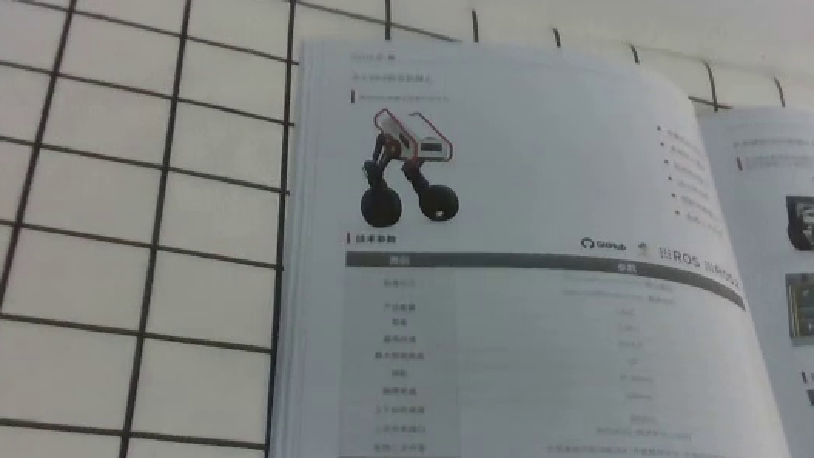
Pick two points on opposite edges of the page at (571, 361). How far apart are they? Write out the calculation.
Physical span: about 20.7 cm
Edge pixels: (283, 344), (763, 373)
Span in the image = sqrt((763 - 283)^2 + (373 - 344)^2) = 481 px
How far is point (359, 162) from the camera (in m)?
0.43
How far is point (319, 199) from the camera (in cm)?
41.3
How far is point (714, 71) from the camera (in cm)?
54.6
